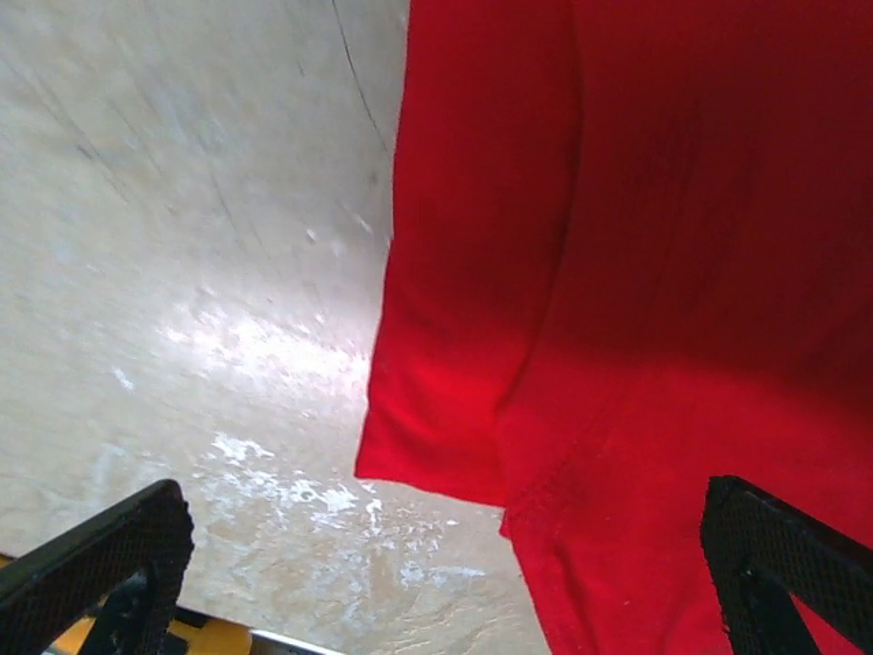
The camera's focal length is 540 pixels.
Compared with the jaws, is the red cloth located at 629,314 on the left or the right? The red cloth located at 629,314? right.
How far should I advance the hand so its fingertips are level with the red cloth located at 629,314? Estimated 0.051 m.
